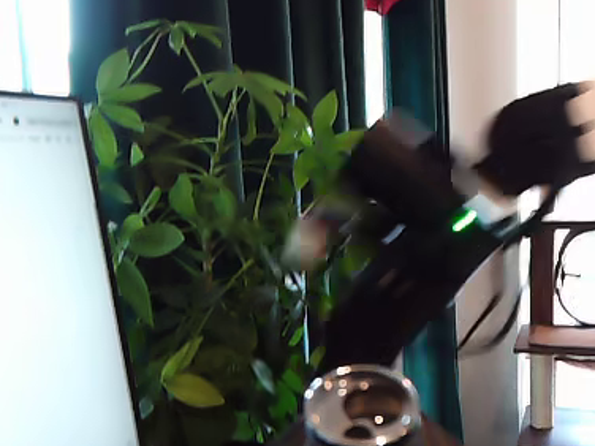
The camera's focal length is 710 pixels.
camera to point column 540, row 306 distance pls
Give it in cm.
About 216 centimetres from the camera.
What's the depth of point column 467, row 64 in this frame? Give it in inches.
It's about 94 inches away.
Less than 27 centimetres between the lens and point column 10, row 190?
nope
